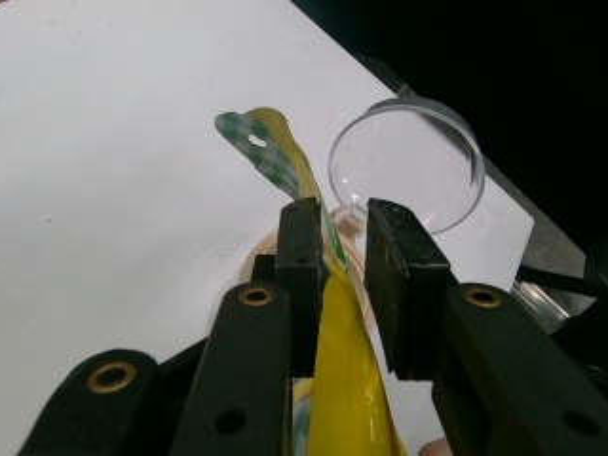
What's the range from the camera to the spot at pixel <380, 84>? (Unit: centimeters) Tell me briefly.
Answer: From the lens, the spot at pixel <380, 84> is about 47.2 centimeters away.
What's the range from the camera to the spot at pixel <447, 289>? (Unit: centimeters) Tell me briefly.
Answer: From the lens, the spot at pixel <447, 289> is about 7.8 centimeters away.
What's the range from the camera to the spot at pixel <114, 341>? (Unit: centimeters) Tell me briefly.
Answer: From the lens, the spot at pixel <114, 341> is about 25.8 centimeters away.
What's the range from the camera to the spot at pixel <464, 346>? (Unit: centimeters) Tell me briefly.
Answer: From the lens, the spot at pixel <464, 346> is about 6.7 centimeters away.
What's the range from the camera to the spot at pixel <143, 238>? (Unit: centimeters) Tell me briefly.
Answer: From the lens, the spot at pixel <143, 238> is about 29.2 centimeters away.
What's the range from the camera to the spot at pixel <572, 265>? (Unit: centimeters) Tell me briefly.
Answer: From the lens, the spot at pixel <572, 265> is about 147.3 centimeters away.
